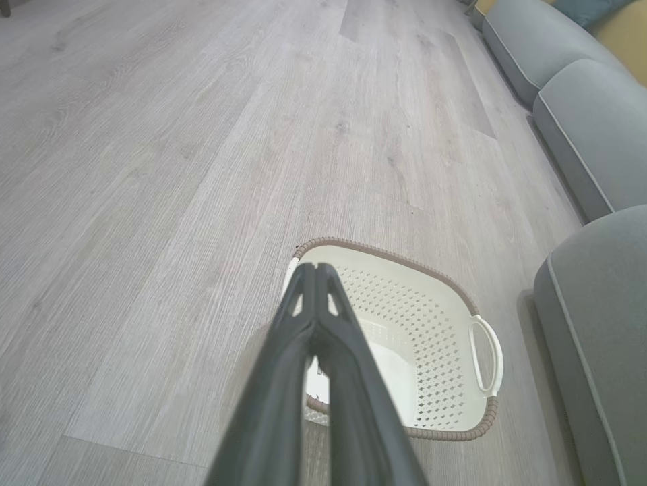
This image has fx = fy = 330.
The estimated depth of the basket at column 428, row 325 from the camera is 22.3 in.
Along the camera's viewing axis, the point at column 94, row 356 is 17.2 in out.
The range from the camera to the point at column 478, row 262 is 32.7 in.
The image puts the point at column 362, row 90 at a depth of 46.3 in.
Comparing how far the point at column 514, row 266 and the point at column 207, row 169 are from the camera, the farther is the point at column 514, row 266.
